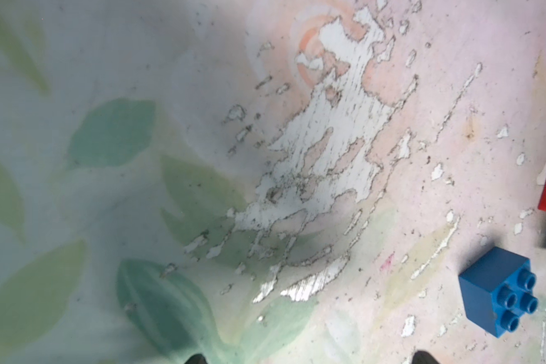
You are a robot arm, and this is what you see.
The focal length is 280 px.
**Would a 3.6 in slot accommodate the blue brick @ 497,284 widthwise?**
yep

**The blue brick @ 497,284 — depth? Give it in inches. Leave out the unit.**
5.6

